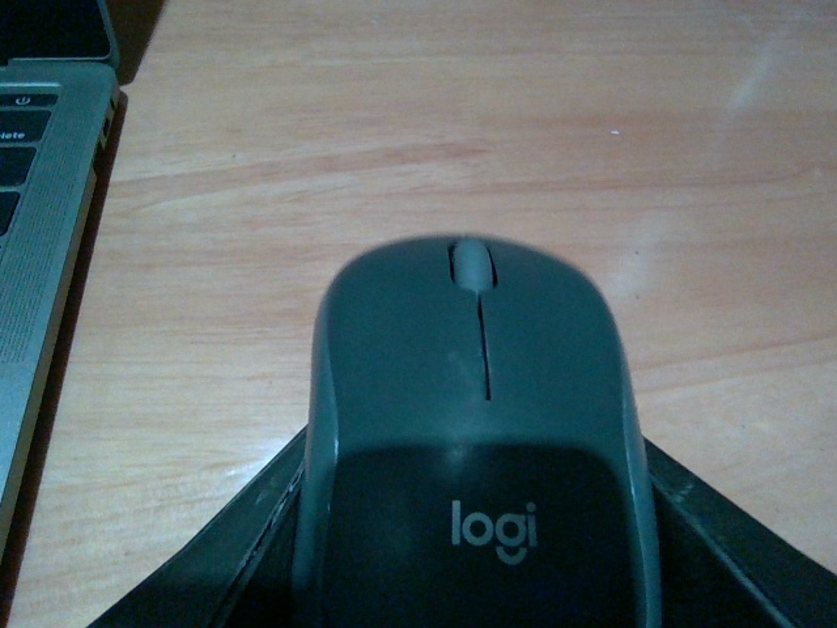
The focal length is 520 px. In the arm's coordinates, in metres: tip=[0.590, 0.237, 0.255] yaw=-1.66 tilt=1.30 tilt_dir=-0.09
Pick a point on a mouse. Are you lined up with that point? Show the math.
Mouse: pixel (478, 433)
Going straight down, the gripper lands at: (459, 437)
Gap right in the image ≈ -0.001 m
Gap up in the image ≈ -0.013 m
Image right, in the arm's axes = (cos(yaw), sin(yaw)) = (cos(-1.66), sin(-1.66)) = (-0.089, -0.996)
Image up, in the arm's axes = (-sin(yaw), cos(yaw)) = (0.996, -0.089)
Move = gap right × image right + gap up × image up = -0.001 × (-0.089, -0.996) + (-0.013) × (0.996, -0.089) = (-0.013, 0.002) m
New position = tip + move = (0.590, 0.237) + (-0.013, 0.002) = (0.577, 0.239) m
Distance to move = √((-0.013)² + 0.002²) = 0.013 m
Lined up (within 0.02 m)? 0.013 < 0.02, so yes
